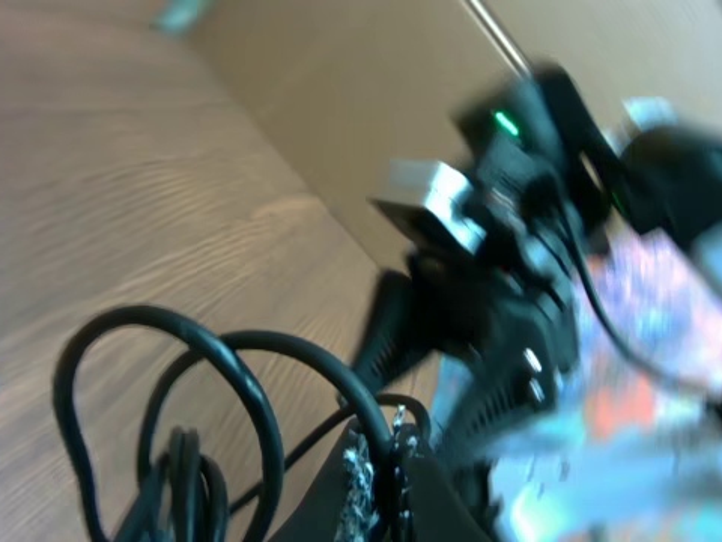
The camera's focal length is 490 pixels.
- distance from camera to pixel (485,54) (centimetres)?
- Pixel (485,54) sits 83cm from the camera.
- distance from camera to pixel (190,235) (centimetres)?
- Pixel (190,235) sits 61cm from the camera.
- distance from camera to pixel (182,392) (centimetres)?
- Pixel (182,392) sits 47cm from the camera.
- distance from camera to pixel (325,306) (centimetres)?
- Pixel (325,306) sits 75cm from the camera.
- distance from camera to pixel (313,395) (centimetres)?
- Pixel (313,395) sits 61cm from the camera.
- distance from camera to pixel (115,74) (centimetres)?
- Pixel (115,74) sits 70cm from the camera.
